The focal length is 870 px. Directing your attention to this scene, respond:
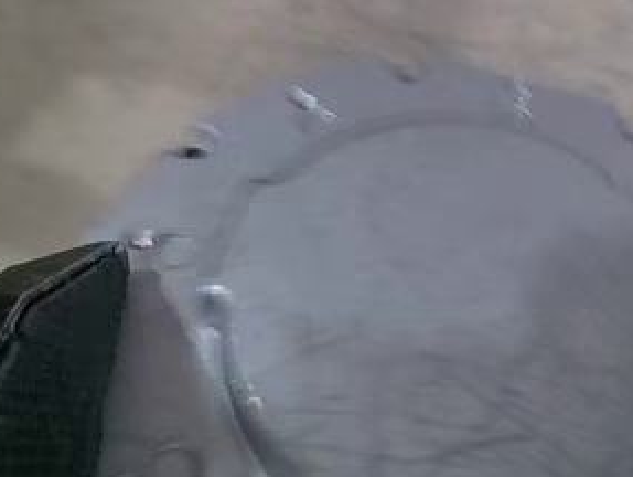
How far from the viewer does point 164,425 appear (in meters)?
0.091

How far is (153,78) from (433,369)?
10.2 centimetres

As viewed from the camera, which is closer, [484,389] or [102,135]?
[484,389]

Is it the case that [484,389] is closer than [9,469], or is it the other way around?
[9,469]

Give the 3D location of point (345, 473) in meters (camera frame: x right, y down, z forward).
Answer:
(0.003, 0.023, 0.086)

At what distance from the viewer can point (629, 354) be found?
0.304 ft

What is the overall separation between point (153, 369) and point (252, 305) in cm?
1.2

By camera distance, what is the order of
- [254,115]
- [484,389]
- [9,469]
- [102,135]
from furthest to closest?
[102,135]
[254,115]
[484,389]
[9,469]

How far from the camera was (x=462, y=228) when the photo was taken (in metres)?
0.100

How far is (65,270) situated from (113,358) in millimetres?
12

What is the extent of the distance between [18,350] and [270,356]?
0.092ft

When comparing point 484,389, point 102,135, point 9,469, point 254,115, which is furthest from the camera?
point 102,135

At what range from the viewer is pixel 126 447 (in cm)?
9.0

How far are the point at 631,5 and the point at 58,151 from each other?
0.125 meters

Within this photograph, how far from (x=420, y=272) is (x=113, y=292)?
0.034 metres

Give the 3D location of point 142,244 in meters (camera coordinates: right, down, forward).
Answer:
(-0.021, 0.001, 0.106)

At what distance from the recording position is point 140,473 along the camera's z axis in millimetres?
89

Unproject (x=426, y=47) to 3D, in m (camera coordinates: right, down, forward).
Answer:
(0.023, -0.040, 0.180)

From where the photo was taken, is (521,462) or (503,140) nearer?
(521,462)

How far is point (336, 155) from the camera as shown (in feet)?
0.355

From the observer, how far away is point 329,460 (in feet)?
0.284

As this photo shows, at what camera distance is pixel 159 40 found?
178mm

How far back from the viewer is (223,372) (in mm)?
93
